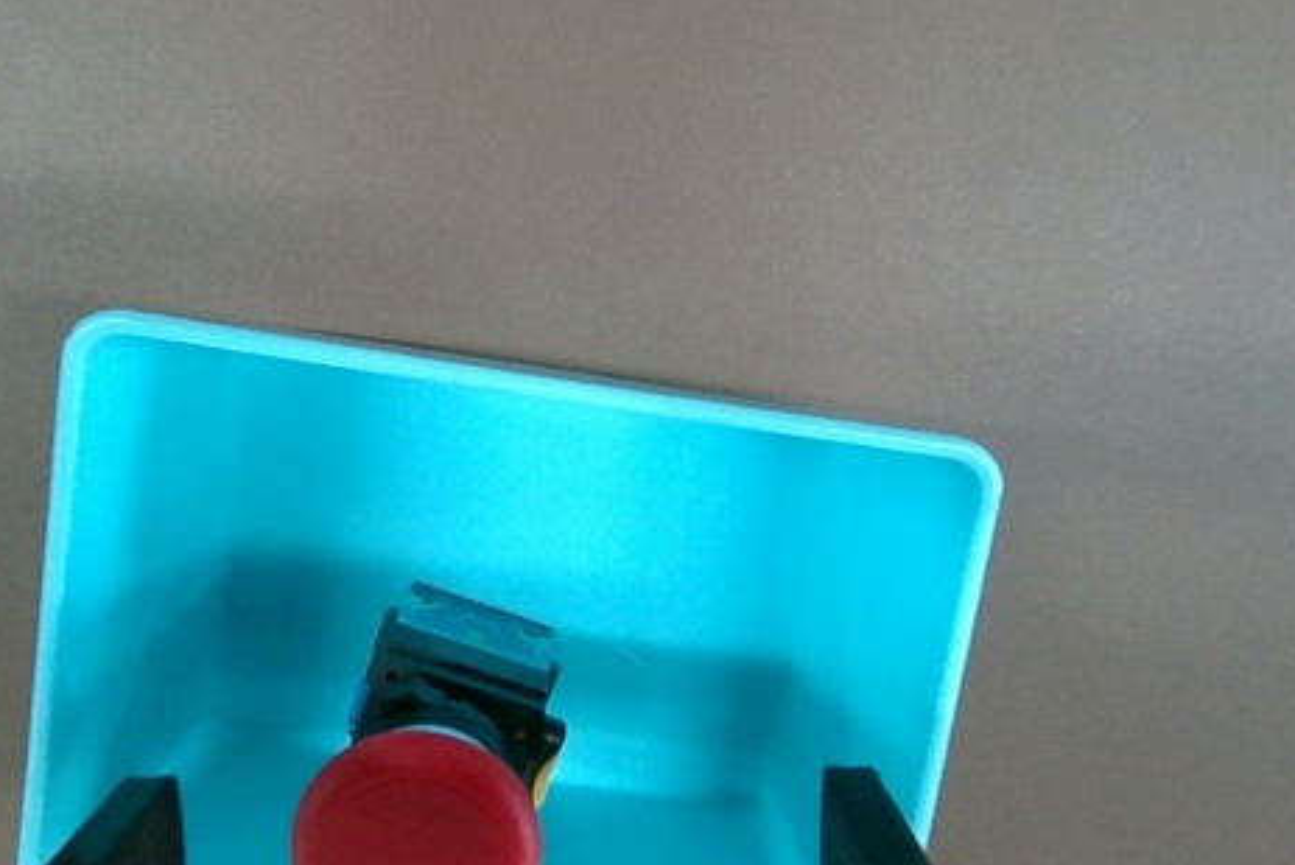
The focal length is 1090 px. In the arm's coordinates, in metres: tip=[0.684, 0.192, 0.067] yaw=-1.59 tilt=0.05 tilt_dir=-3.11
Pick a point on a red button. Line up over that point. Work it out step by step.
Red button: pixel (420, 846)
Going straight down, the gripper lands at: (510, 781)
Gap right in the picture: about -0.014 m
Gap up in the picture: about -0.007 m
Picture right, in the arm's axes = (cos(yaw), sin(yaw)) = (cos(-1.59), sin(-1.59)) = (-0.019, -1.000)
Picture up, in the arm's axes = (-sin(yaw), cos(yaw)) = (1.000, -0.019)
Move = gap right * picture right + gap up * picture up = -0.014 * (-0.019, -1.000) + (-0.007) * (1.000, -0.019) = (-0.007, 0.014) m
New position = tip + move = (0.684, 0.192) + (-0.007, 0.014) = (0.677, 0.206) m
Length of the move = sqrt((-0.007)^2 + 0.014^2) = 0.016 m
Already lined up (within 0.02 m)? 0.016 < 0.02, so yes
